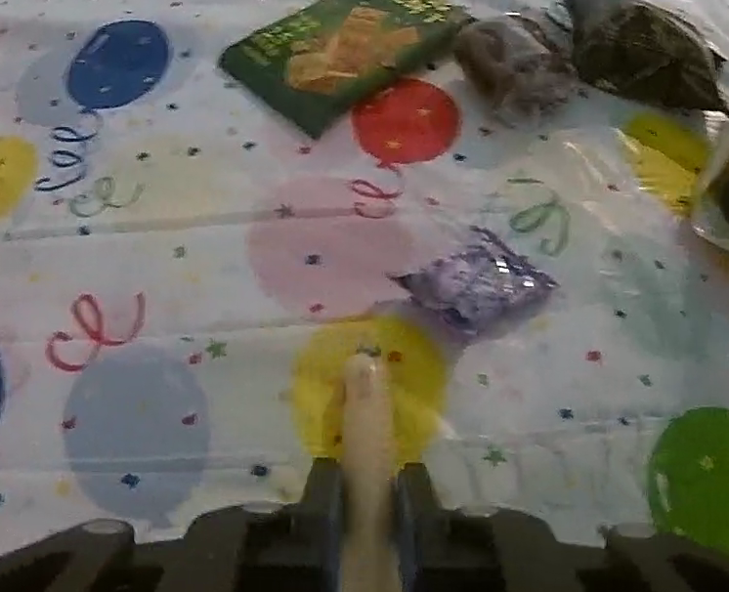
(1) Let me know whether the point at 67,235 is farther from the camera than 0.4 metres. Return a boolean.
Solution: False
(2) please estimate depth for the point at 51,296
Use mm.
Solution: 193 millimetres
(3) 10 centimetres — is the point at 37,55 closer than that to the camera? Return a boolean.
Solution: False
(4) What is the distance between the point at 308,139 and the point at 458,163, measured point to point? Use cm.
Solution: 4.9 centimetres
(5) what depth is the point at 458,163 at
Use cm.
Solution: 22.8 centimetres
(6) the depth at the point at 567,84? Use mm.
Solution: 234 millimetres
